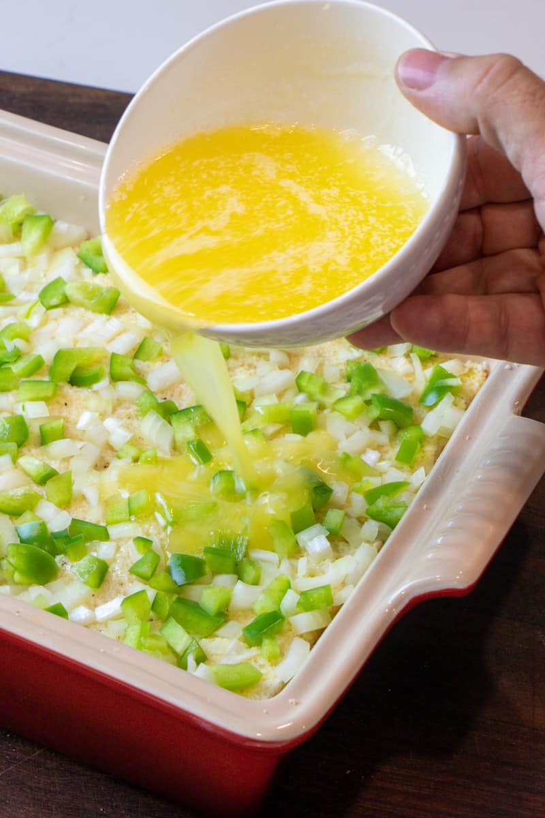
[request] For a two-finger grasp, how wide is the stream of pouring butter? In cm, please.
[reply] Approx. 1.1 cm.
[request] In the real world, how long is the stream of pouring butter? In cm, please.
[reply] Approx. 5.0 cm.
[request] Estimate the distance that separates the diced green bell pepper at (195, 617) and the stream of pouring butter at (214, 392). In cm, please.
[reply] Approx. 6.7 cm.
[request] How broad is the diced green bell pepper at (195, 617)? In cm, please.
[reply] Approx. 0.8 cm.
